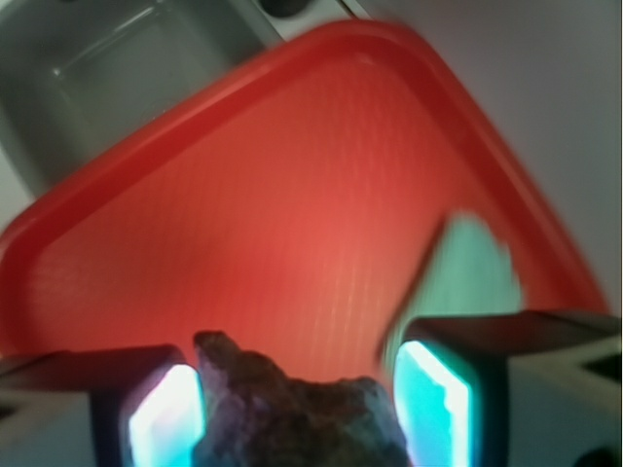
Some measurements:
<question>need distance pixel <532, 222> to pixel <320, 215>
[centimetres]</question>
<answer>11.5 cm.</answer>
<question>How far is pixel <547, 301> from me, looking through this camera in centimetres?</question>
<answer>17.0 cm.</answer>
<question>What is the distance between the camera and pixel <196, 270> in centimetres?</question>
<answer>16.6 cm.</answer>
